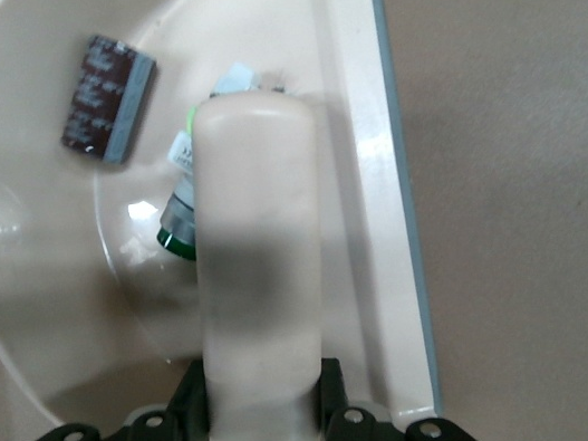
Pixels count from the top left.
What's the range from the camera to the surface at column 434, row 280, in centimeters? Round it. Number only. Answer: 17
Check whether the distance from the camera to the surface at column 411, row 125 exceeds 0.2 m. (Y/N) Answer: N
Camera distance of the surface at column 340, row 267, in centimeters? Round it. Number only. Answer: 18
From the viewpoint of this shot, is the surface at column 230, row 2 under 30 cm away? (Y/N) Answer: Y
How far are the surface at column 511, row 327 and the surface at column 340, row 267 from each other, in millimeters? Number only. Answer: 70
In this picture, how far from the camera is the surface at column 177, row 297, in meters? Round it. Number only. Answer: 0.20
